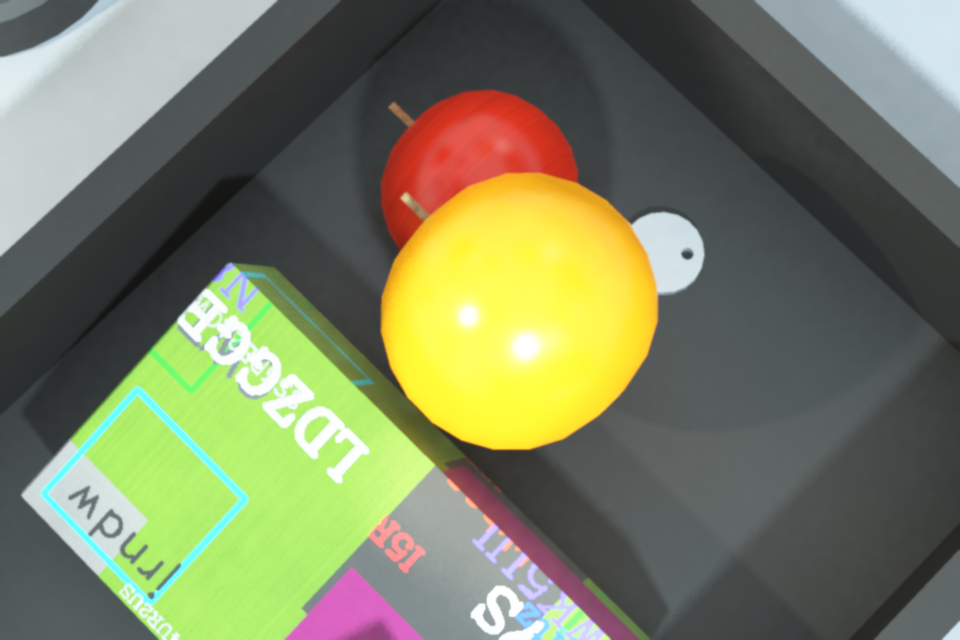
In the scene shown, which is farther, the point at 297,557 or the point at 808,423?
the point at 808,423

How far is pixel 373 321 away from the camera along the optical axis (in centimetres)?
67.2

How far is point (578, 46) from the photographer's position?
27.25 inches

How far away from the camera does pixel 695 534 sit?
65.7 cm

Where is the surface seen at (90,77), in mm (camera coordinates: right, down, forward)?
(-126, -79, 693)

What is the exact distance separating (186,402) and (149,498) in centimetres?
3.0

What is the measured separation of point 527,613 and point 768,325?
0.138 meters

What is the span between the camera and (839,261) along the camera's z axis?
2.219ft

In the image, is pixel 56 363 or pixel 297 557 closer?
pixel 297 557

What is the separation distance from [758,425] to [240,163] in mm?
180

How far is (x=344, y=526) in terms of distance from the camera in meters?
0.600

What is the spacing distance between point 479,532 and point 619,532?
0.078m

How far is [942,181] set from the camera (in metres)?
0.607

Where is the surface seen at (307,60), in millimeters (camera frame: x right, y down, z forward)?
(-51, -77, 636)

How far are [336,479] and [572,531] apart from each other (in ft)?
0.299

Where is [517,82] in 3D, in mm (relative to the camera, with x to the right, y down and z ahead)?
(12, -77, 689)

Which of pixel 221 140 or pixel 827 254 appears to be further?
pixel 827 254

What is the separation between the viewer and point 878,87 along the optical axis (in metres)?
0.692

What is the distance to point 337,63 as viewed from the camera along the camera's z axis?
0.661 m

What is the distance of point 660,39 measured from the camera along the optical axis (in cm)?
66.5

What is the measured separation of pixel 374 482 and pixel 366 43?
0.149 meters
